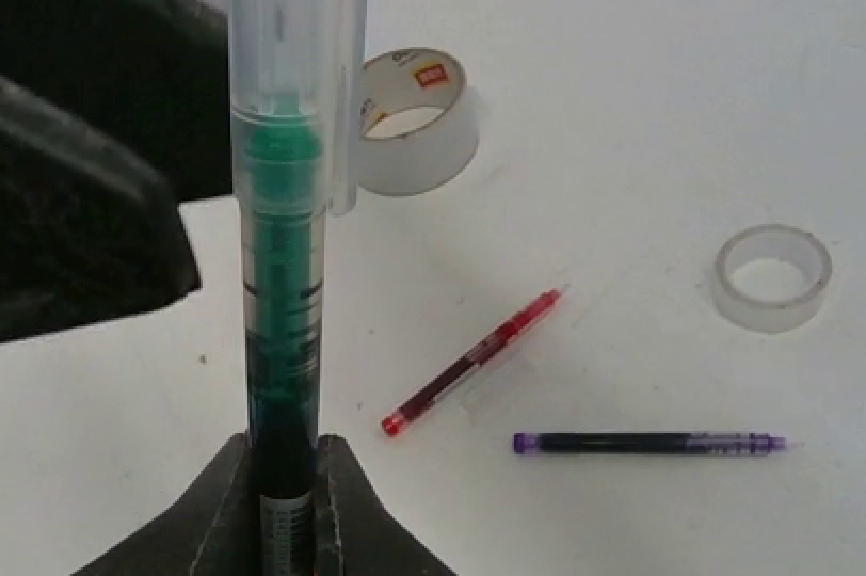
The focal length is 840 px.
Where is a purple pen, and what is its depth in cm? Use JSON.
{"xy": [647, 444], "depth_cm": 37.6}
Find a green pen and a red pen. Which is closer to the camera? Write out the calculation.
Green pen: pixel (280, 265), depth ≈ 9.7 cm
Red pen: pixel (476, 359), depth ≈ 42.8 cm
Depths: 9.7 < 42.8
Closer: green pen
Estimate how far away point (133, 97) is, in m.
0.12
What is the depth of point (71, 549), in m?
0.45
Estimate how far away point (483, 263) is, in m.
0.47
